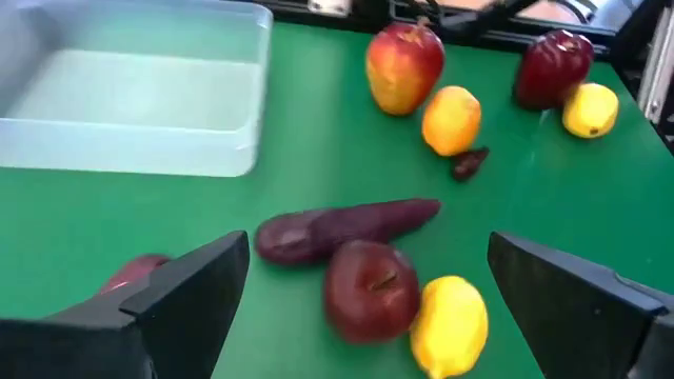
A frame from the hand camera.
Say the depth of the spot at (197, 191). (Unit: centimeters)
30.4

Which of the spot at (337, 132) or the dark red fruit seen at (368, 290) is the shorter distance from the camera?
dark red fruit seen at (368, 290)

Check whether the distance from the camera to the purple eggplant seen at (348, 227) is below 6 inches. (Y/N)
N.

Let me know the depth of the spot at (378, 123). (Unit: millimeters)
375

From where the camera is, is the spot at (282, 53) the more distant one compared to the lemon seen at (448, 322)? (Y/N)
Y.

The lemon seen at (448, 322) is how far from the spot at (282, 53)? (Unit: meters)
0.361

